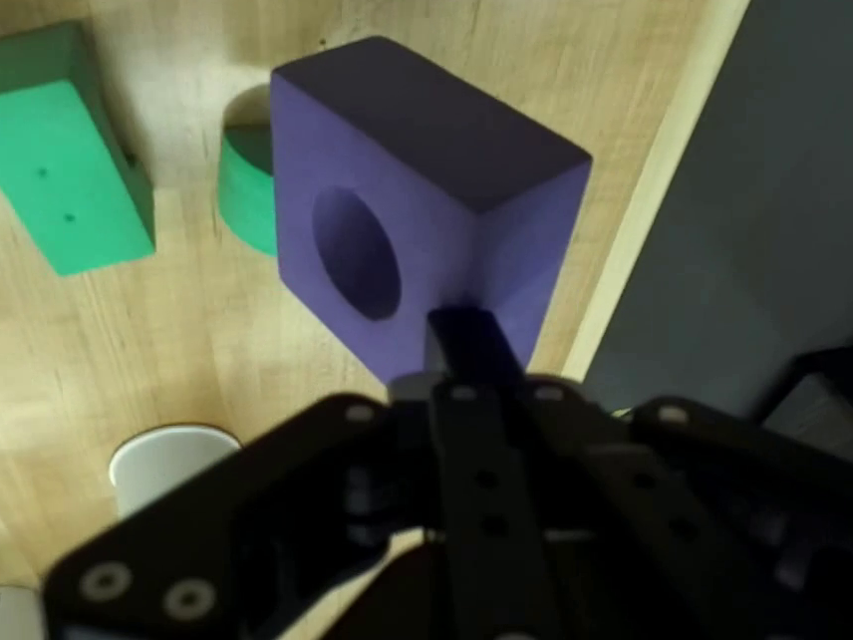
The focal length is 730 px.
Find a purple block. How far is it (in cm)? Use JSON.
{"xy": [420, 205], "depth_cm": 16.0}
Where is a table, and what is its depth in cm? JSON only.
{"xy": [95, 351], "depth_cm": 34.8}
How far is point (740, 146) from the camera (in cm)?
171.7
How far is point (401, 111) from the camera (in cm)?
17.6
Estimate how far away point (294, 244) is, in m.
0.221
